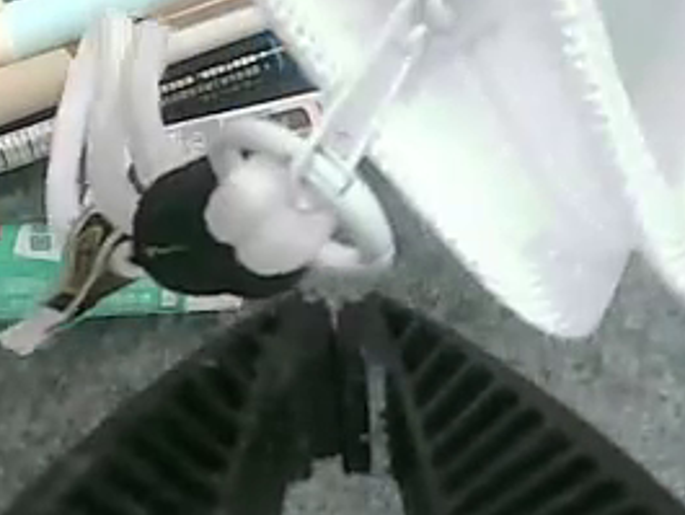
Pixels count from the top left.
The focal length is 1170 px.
Prompt: Seen from the camera, which is farther off, the surface at column 500, row 461 or the surface at column 218, row 32?
Response: The surface at column 218, row 32

Prompt: How far is the surface at column 169, row 490 from me, looking through this camera, in centimetres?
Response: Approx. 10.0 cm

Prompt: More than 8.8 cm between the camera and the surface at column 303, row 423? Return a boolean.
Response: True

Prompt: Give the depth of the surface at column 329, row 218 relative to the camera. I need it in centimetres.
Response: Approx. 12.0 cm

Prompt: I want to know how far the surface at column 303, row 423 is from the surface at column 169, row 490. I need it in centimetres.
Response: Approx. 2.3 cm

Prompt: Can you tell how far the surface at column 538, row 21 is from the camera, in centimetres?
Response: Approx. 11.2 cm

